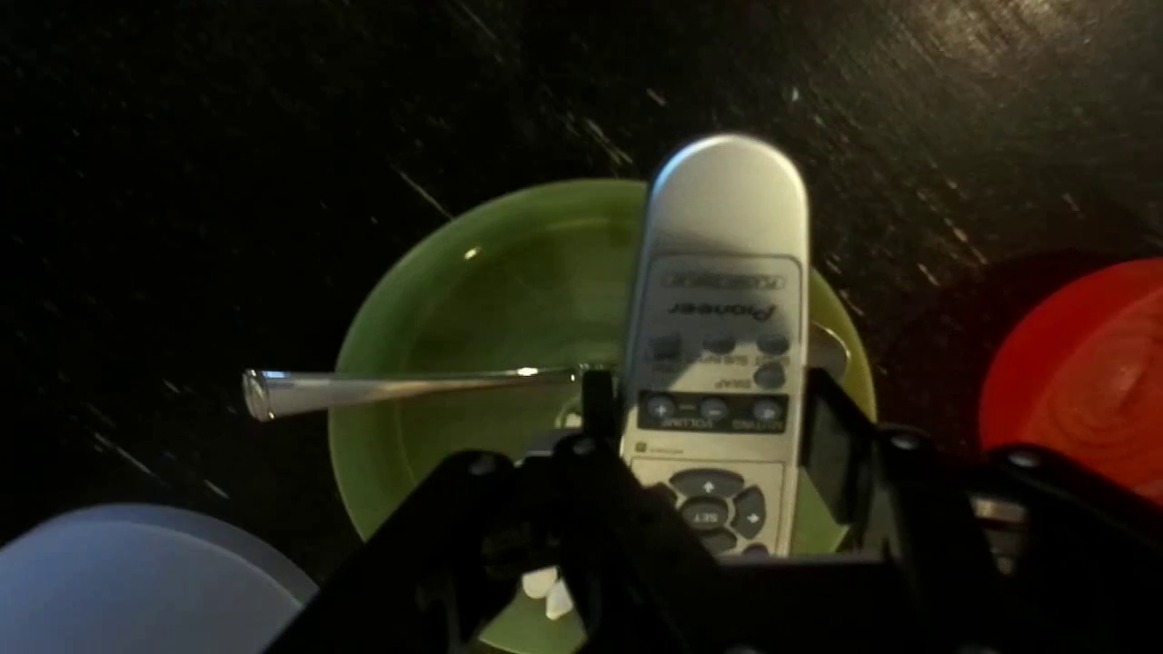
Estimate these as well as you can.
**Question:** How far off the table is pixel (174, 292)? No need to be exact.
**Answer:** 0 inches

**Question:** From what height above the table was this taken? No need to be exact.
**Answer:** 9 inches

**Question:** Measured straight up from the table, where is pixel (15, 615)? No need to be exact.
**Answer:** 3 inches

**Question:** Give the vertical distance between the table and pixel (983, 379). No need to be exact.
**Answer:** 0 inches

